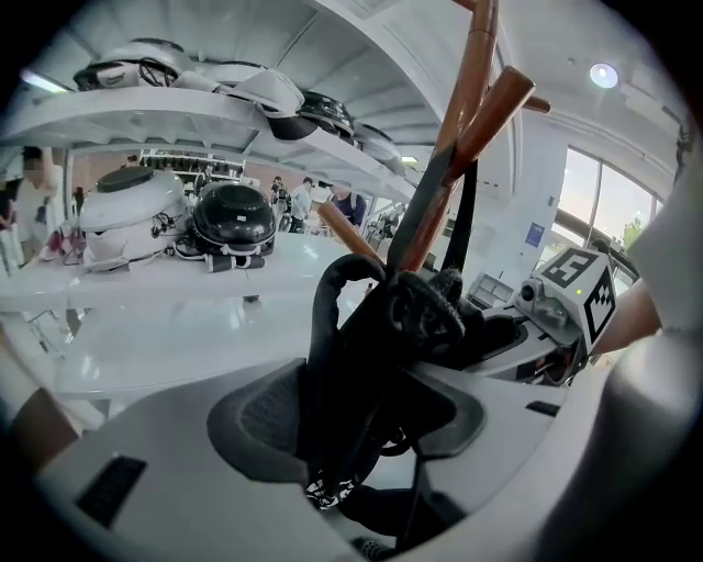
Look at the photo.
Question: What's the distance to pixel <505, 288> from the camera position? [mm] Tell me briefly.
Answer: Roughly 2879 millimeters from the viewpoint.

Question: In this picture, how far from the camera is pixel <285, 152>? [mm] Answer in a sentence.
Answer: It's about 617 millimeters away.

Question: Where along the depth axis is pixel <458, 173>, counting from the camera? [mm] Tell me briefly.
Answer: 106 millimeters from the camera.

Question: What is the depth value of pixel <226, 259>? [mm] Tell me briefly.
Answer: 422 millimeters.

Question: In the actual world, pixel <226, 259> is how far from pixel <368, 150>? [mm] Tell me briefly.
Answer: Around 672 millimeters.

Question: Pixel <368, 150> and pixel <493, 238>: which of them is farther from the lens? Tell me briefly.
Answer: pixel <493, 238>

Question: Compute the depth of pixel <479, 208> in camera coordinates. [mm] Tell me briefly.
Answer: Maybe 3230 millimeters.

